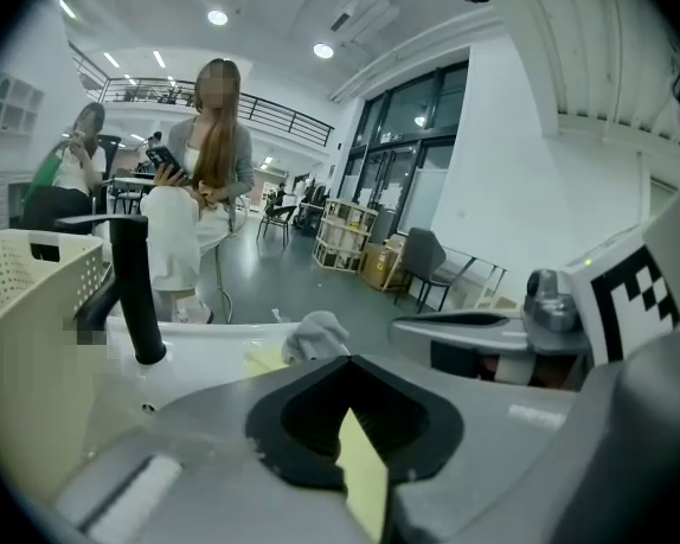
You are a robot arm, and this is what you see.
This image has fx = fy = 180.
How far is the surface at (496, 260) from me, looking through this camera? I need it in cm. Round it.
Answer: Roughly 153 cm from the viewpoint.
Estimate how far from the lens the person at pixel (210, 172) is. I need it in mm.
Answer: Depth: 594 mm.
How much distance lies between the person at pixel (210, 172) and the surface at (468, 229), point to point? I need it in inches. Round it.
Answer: That's roughly 94 in.
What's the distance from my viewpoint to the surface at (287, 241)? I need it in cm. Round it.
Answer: Close to 314 cm.
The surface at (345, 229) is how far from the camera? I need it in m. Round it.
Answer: Depth: 2.20 m.
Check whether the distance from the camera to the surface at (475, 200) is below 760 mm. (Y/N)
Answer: N
